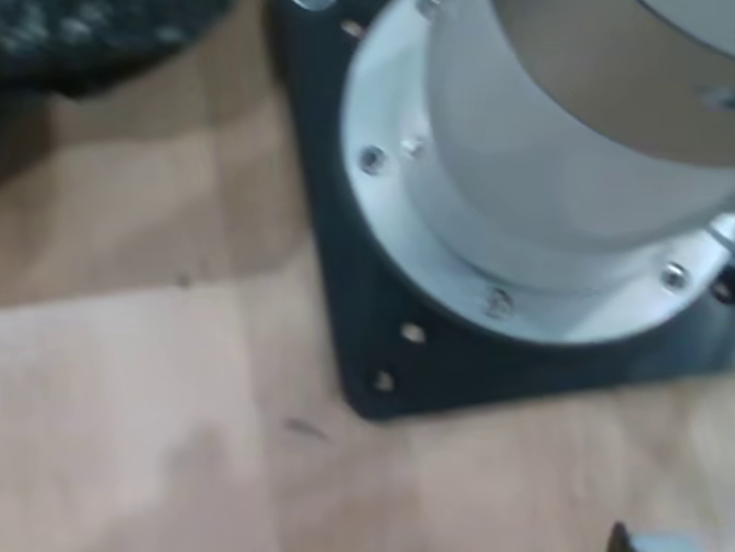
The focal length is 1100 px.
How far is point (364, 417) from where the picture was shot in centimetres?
31.8

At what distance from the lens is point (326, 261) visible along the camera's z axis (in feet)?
1.066

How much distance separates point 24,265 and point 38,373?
0.032 metres

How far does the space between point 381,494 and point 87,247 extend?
111 mm

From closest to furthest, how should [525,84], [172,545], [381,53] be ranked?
[525,84]
[172,545]
[381,53]

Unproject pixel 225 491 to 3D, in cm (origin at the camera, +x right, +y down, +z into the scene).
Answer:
(-4.0, 6.1, 31.0)

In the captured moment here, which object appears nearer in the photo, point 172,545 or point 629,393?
point 172,545

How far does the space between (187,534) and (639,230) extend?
152 mm

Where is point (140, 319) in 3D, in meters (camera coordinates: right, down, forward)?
(-0.066, 0.013, 0.316)

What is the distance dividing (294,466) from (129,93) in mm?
122

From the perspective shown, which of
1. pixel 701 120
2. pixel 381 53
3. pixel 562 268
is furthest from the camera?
pixel 381 53

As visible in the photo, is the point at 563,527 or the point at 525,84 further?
the point at 563,527

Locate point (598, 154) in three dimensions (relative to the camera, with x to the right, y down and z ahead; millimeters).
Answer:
(44, -23, 216)

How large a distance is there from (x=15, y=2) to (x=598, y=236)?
0.134m

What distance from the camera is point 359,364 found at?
32.0 cm

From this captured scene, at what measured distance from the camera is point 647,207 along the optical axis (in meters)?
0.222

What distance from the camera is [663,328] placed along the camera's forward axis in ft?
1.044

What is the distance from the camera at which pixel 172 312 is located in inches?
12.54

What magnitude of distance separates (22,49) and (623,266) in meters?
0.142

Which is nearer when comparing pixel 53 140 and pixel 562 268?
pixel 562 268

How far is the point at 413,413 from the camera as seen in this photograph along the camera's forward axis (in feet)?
1.049

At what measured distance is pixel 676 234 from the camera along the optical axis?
0.234 m

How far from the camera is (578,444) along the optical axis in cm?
33.0
